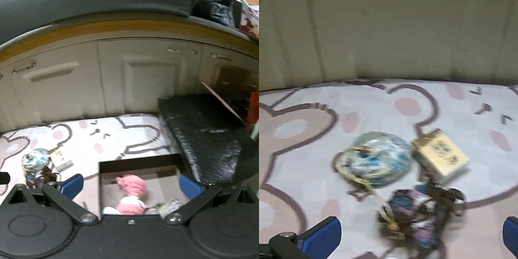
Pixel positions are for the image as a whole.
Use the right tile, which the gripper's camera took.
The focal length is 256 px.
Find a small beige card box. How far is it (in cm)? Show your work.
Location: (443, 157)
Endpoints: (419, 135), (455, 173)
Size in the image = √((455 - 419)² + (173 - 135)²) = 52 px
Real size ≈ 7.9 cm
Depth = focal length × real size / size in the image = 256 × 7.9 / 52 = 38.9 cm
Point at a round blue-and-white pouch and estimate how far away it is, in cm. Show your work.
Location: (377, 161)
Endpoints: (354, 142), (405, 173)
Size in the image = √((405 - 354)² + (173 - 142)²) = 60 px
Real size ≈ 9.0 cm
Depth = focal length × real size / size in the image = 256 × 9.0 / 60 = 38.4 cm
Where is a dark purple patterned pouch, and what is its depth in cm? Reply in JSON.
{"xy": [418, 218], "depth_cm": 28.6}
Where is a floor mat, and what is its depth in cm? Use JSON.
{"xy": [490, 115], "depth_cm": 47.2}
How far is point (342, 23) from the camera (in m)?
0.392
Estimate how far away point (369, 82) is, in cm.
50.2
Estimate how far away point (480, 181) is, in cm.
38.3
